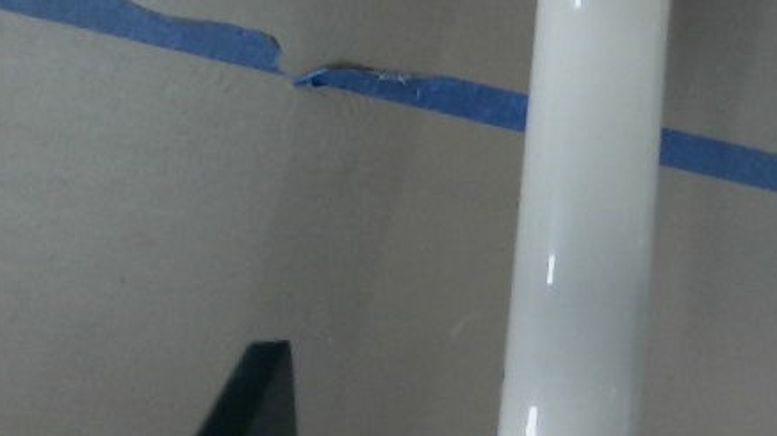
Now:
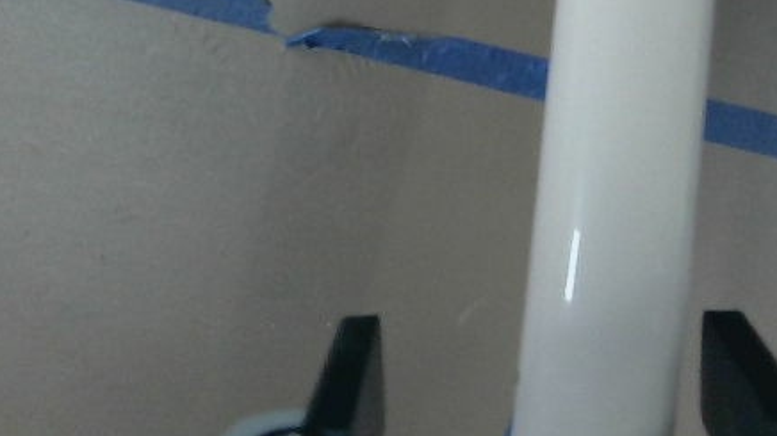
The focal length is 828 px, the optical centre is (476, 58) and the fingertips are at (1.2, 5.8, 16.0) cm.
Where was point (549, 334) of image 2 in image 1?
[530, 335]
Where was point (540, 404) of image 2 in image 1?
[523, 397]
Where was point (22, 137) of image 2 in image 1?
[50, 170]
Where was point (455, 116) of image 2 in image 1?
[446, 147]
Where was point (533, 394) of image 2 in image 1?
[517, 389]
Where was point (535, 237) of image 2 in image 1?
[517, 253]
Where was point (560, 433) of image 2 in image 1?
[541, 421]
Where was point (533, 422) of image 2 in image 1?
[517, 413]
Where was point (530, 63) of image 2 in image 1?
[513, 99]
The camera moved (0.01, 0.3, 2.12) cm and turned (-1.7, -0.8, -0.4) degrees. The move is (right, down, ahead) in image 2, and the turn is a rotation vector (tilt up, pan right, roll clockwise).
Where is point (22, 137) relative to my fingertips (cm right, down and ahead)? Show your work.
In image 1: (50, 170)
Lens distortion: small
With the camera's turn undone = (50, 170) rotated by (1.7, 0.8, 0.4) degrees = (65, 141)
Shift in x = 65 - 22 = 43 px
Pixels from centre = 65 - 476 = -411 px
Depth = (focal length * move right - pixels from centre * move ahead) / shift = (828 * 0.01 - (-411) * 2.12) / 43 = (8.28 - (-871.32)) / 43 = 879.6 / 43 = 20.5 cm
Right of the camera = (x - centre x) * depth / focal length = (22 - 476) * 20.5 / 828 = -11.2 cm
Down from the camera = (y - centre y) * depth / focal length = (137 - 58) * 20.5 / 828 = 2.0 cm
Offset = (right, down, depth) - fingertips = (-11.2, 2.0, 20.5) - (1.2, 5.8, 16.0) = (-12.4, -3.8, 4.5) cm
If I closed now, would that point be between the fingertips? no
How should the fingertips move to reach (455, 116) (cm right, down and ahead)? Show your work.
In image 1: (446, 147)
Lens distortion: small
With the camera's turn undone = (446, 147) rotated by (1.7, 0.8, 0.4) degrees = (457, 122)
Shift in y = 122 - 116 = 6 px, too small to triangulate
Depth ≈ 18.9 cm
Right of the camera = (x - centre x) * depth / focal length = (455 - 476) * 18.9 / 828 = -0.5 cm
Down from the camera = (y - centre y) * depth / focal length = (116 - 58) * 18.9 / 828 = 1.3 cm
Offset = (right, down, depth) - fingertips = (-0.5, 1.3, 18.9) - (1.2, 5.8, 16.0) = (-1.7, -4.5, 2.9) cm
If I closed now, would that point be between the fingertips? no
